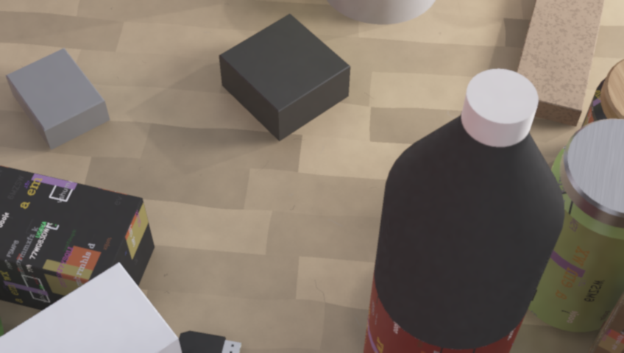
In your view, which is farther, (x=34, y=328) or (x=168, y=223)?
(x=168, y=223)

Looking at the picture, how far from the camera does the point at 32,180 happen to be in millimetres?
660

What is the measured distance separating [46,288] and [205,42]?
0.941ft

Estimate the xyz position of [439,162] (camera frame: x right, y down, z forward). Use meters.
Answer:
(0.058, -0.006, 0.421)

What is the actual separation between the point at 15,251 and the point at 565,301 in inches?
14.70

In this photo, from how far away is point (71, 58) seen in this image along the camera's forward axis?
0.783 meters

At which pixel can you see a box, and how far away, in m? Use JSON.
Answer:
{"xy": [285, 76], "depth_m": 0.757}

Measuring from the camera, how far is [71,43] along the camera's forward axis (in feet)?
2.720

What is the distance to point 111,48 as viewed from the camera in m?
0.826

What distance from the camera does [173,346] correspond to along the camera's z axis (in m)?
0.569

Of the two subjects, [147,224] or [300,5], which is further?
[300,5]

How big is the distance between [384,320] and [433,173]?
0.407ft

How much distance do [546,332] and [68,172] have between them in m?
0.389

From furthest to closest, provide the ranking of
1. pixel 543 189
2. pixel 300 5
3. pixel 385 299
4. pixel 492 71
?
pixel 300 5 > pixel 385 299 > pixel 543 189 > pixel 492 71

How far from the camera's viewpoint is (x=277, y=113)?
739 mm

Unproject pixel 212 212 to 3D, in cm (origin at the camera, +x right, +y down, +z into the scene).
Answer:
(-7.8, 2.8, 72.8)

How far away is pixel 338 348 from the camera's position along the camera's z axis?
0.662 m

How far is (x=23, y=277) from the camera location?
2.091ft
